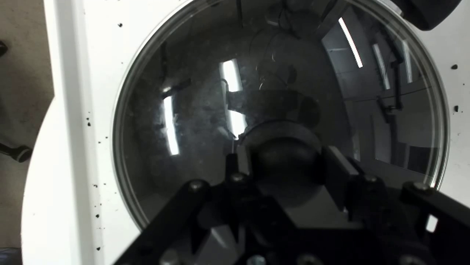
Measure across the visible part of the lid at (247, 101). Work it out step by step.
Real span ≈ 23.6 cm
Endpoints: (114, 121), (437, 75)
Span in pixels = sqrt((437 - 114)^2 + (121 - 75)^2) = 326 px
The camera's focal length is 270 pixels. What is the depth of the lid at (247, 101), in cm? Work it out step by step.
Depth = focal length * real span / span in pixels = 270 * 23.6 / 326 = 19.5 cm
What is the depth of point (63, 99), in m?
0.316
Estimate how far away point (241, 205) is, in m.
0.103
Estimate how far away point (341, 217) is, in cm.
19.8
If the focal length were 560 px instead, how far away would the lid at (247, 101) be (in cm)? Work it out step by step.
Depth = focal length * real span / span in pixels = 560 * 23.6 / 326 = 40.5 cm
